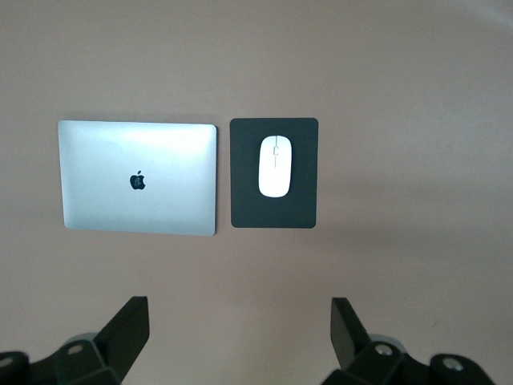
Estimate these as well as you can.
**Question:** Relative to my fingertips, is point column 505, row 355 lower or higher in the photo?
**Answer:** lower

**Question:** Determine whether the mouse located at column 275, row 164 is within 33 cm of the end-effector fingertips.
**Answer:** no

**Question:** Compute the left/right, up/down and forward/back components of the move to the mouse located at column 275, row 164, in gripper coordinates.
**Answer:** right 3.9 cm, up 8.3 cm, forward 41.2 cm

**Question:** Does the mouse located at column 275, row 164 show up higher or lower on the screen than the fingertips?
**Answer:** higher

